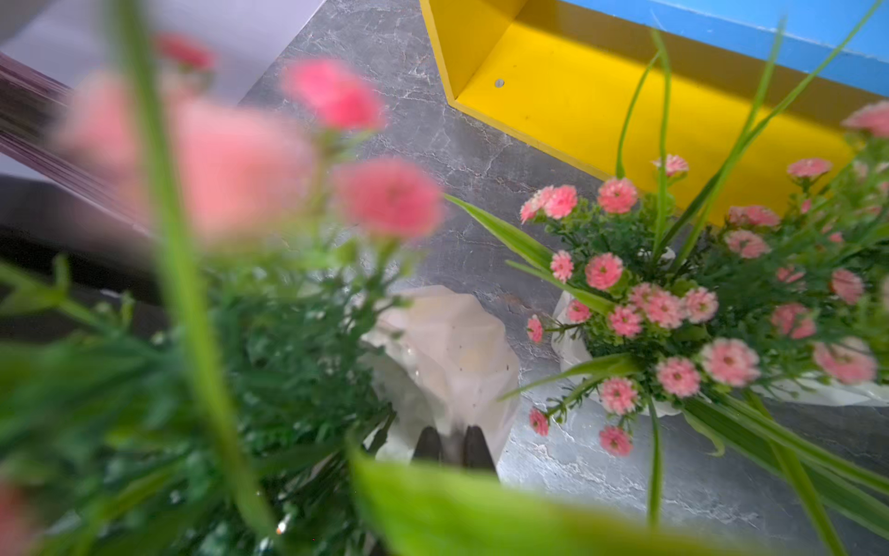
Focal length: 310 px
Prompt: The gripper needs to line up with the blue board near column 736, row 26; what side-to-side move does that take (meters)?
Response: Right: 0.121 m

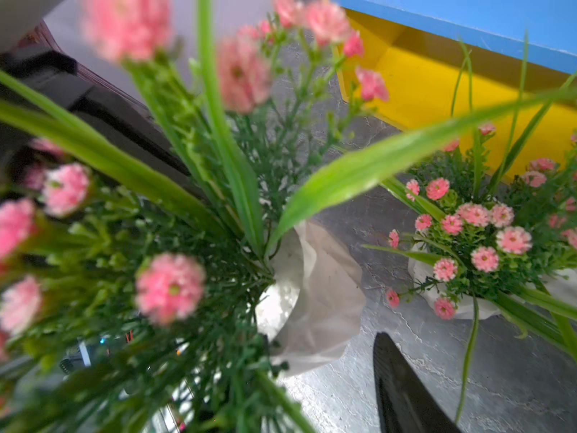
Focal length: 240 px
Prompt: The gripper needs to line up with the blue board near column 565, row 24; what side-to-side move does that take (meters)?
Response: Right: 0.157 m

